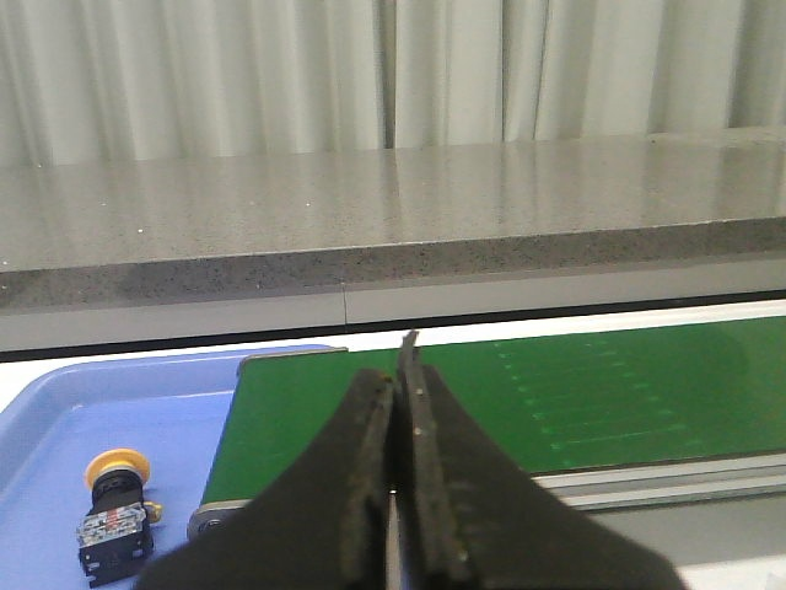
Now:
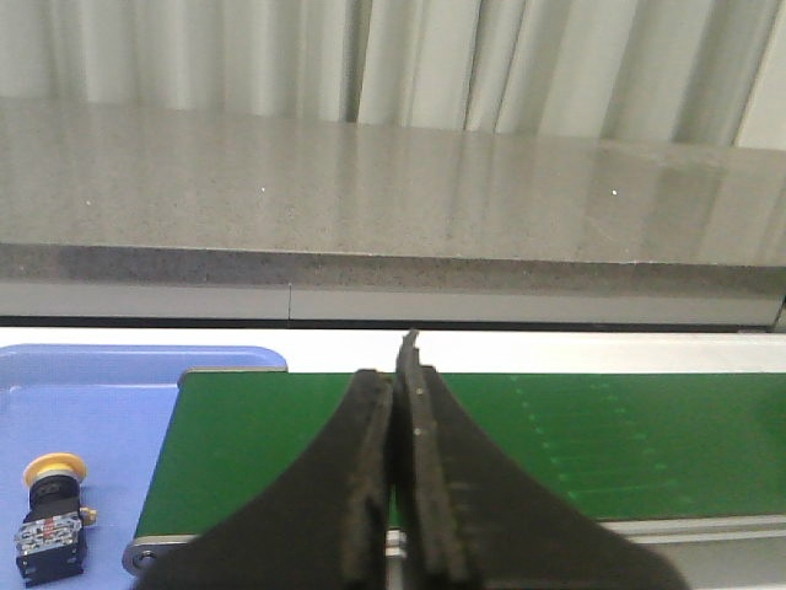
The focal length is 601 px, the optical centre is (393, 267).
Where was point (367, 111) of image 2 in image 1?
[404, 138]
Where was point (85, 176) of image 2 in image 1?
[136, 211]
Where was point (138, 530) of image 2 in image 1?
[203, 500]
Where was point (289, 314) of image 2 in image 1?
[347, 317]
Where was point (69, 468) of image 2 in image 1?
[131, 465]
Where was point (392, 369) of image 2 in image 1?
hidden
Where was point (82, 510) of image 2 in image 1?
[147, 504]
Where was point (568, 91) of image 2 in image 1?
[605, 93]
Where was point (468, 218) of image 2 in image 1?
[519, 205]
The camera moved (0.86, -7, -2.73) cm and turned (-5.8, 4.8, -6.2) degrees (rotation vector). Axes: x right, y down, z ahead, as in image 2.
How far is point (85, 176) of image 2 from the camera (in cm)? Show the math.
In image 1: (136, 211)
Lens distortion: small
Without the rotation = (136, 211) rotated by (5.8, -4.8, 6.2) degrees = (80, 113)
Disparity in y = 113 - 176 = -63 px
Pixels from centre = 113 - 267 = -154 px
Depth = (focal length * move down - pixels from centre * move ahead) / disparity = (601 * (-7) - (-154) * (-2.73)) / (-63) = (-4207 - 420.42) / (-63) = -4627.42 / (-63) = 73.5 cm
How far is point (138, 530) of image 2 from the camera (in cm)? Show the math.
In image 1: (203, 500)
Lens distortion: small
Without the rotation = (203, 500) rotated by (5.8, -4.8, 6.2) degrees = (132, 414)
Disparity in y = 414 - 530 = -116 px
Pixels from centre = 414 - 267 = 147 px
Depth = (focal length * move down - pixels from centre * move ahead) / disparity = (601 * (-7) - 147 * (-2.73)) / (-116) = (-4207 - (-401.31)) / (-116) = -3805.69 / (-116) = 32.8 cm
